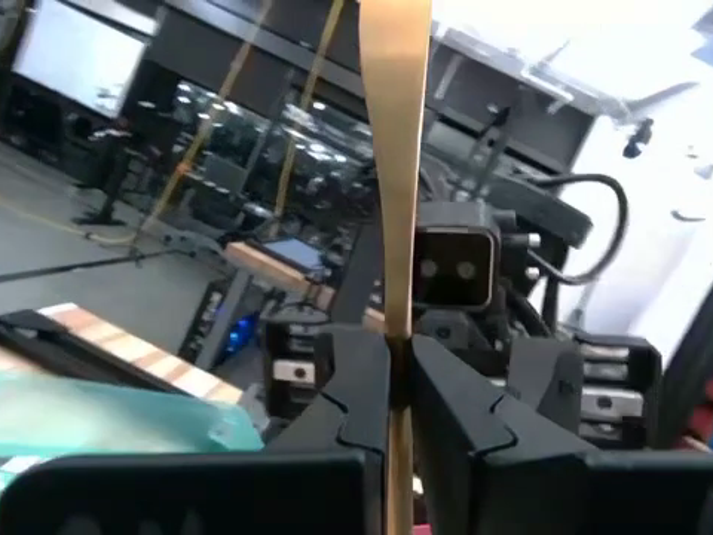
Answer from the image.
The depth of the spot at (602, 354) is 21 centimetres.
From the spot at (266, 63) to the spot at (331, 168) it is 115 centimetres.
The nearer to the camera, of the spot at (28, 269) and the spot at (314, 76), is the spot at (28, 269).
